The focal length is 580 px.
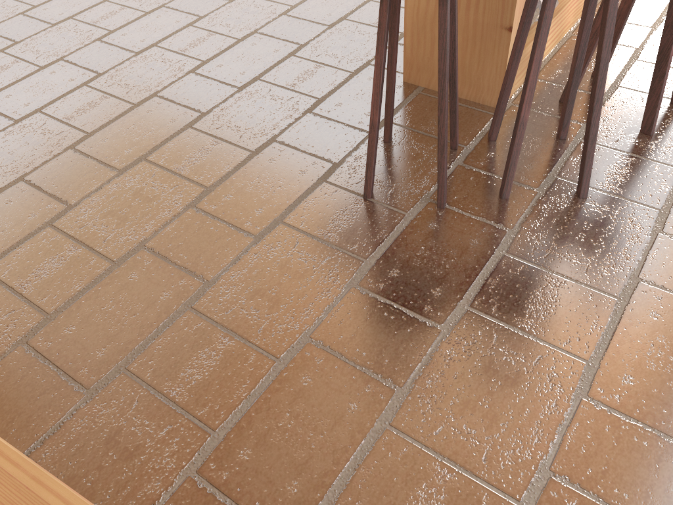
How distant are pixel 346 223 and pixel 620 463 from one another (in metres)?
1.24

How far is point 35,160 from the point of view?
2.75 meters

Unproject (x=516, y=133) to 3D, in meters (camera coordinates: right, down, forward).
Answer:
(0.67, -0.44, 2.17)

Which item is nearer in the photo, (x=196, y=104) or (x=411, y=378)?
(x=411, y=378)

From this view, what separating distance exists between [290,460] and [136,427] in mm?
484

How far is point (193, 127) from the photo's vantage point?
2.86m

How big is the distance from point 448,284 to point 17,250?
169cm

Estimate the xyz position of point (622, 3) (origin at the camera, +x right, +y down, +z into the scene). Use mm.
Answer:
(1286, -1120, 2624)

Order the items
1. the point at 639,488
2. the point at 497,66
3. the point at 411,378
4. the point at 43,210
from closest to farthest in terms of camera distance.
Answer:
the point at 639,488 → the point at 411,378 → the point at 43,210 → the point at 497,66

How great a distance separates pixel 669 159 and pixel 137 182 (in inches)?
90.2

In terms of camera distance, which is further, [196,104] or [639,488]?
[196,104]

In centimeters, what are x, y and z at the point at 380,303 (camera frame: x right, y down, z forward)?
(15, 18, 202)

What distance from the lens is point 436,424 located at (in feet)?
5.56

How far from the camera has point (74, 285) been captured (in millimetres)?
2173

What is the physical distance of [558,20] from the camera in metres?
3.05

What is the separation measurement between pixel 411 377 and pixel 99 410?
0.97 m

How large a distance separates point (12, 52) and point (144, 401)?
2.80 meters

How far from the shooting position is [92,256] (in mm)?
2271

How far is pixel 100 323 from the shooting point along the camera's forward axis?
6.68 ft

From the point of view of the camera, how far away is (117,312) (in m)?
2.07

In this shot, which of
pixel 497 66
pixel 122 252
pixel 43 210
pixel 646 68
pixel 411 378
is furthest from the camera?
pixel 646 68

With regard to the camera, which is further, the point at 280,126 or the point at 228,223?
the point at 280,126

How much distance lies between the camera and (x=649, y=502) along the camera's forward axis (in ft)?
4.94
